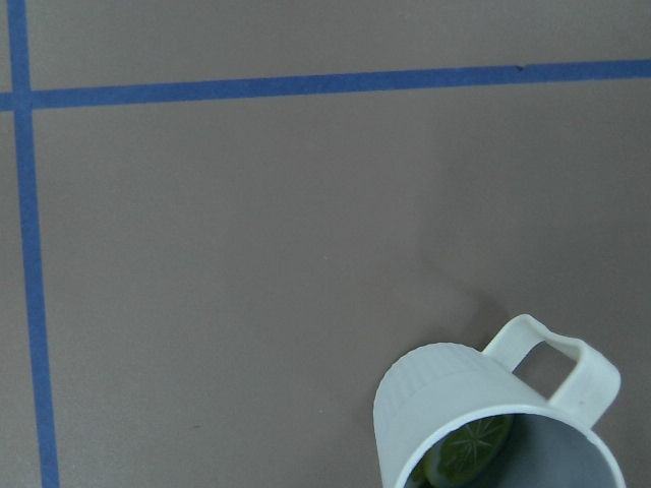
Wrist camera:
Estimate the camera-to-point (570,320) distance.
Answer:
Approximately 0.255m.
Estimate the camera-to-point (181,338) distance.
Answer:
Approximately 0.255m.
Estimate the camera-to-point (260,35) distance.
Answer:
Approximately 0.247m.
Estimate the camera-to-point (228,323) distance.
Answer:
Approximately 0.255m.
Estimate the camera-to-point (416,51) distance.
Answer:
Approximately 0.248m.
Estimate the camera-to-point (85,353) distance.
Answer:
Approximately 0.255m.
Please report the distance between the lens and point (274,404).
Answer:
Approximately 0.257m.
